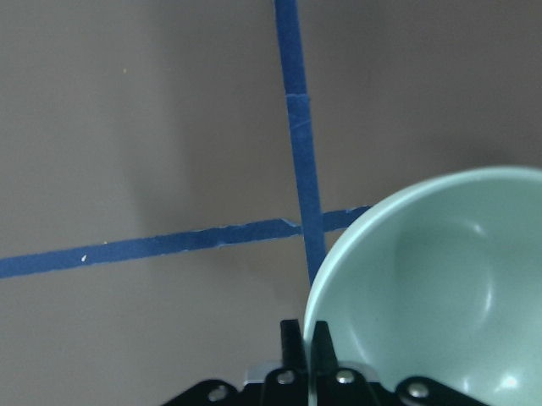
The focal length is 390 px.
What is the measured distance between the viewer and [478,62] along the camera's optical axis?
0.18m

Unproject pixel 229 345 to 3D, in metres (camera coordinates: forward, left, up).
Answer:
(0.198, 0.022, -0.071)

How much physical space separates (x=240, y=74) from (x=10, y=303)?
6.07 inches

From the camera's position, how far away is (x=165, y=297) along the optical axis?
0.19 metres

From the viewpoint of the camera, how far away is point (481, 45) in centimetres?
17.5

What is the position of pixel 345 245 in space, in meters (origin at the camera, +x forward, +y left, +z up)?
(0.155, -0.029, -0.016)

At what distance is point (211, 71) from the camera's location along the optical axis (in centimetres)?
17.2

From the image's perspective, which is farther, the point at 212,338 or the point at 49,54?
the point at 212,338

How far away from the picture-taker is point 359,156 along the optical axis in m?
0.18

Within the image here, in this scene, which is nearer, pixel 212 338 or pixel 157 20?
pixel 157 20

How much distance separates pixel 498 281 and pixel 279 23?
0.495ft

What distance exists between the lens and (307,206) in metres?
0.18

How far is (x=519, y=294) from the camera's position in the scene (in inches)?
6.88

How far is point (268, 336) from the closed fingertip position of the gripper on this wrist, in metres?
0.04

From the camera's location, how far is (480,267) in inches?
7.04

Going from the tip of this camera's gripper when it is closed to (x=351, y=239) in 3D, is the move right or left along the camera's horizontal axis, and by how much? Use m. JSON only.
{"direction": "right", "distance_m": 0.018}

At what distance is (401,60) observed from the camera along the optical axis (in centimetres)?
17.5

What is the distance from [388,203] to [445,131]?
54 millimetres

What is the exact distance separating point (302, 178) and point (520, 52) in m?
0.11

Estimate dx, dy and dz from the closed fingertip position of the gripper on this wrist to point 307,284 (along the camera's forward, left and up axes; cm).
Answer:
(3.3, -0.5, 1.8)

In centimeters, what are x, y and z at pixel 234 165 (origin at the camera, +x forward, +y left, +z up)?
(18.0, 1.8, 1.8)

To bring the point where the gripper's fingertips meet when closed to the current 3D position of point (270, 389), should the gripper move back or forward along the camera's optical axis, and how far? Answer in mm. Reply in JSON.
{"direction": "back", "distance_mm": 52}

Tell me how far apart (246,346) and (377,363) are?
6.4 centimetres

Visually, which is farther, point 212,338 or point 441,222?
point 212,338

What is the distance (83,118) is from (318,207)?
113 millimetres
